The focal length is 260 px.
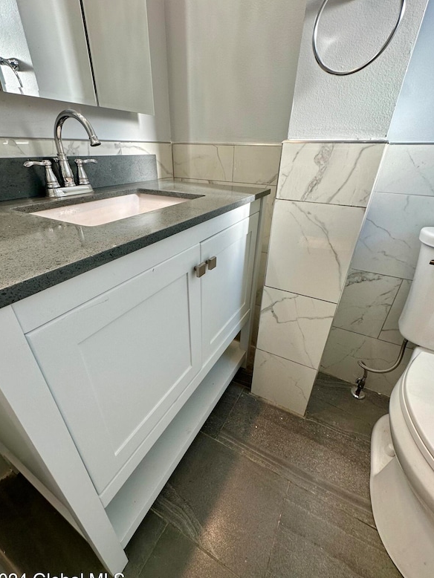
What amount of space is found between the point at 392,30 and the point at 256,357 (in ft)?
3.67

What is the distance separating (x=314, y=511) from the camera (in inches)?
34.2

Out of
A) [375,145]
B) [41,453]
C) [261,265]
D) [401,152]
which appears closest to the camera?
[41,453]

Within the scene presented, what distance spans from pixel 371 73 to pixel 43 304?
3.00 ft

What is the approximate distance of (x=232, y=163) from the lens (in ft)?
3.84

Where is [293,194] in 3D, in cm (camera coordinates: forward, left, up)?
(88, -25, 32)

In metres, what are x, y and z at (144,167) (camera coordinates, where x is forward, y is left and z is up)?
(1.17, 0.33, 0.54)

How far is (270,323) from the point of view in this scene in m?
1.11

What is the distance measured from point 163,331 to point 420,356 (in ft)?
2.83

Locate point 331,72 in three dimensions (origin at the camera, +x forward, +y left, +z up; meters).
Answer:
(0.70, -0.30, 0.57)

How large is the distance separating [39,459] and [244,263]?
859 millimetres

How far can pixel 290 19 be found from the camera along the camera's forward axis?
89 centimetres

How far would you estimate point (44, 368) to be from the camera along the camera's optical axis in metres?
0.39

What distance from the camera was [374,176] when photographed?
753 millimetres

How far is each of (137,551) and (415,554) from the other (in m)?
0.79

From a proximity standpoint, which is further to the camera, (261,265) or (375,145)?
(261,265)

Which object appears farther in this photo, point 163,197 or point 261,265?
point 261,265

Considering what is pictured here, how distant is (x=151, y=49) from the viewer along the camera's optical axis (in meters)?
1.05

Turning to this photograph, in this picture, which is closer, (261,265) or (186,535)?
(186,535)

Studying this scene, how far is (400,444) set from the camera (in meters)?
0.69

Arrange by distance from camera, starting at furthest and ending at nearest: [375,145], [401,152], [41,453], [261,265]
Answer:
[261,265], [401,152], [375,145], [41,453]

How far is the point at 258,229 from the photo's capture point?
113 cm

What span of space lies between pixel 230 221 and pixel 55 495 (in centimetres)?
86
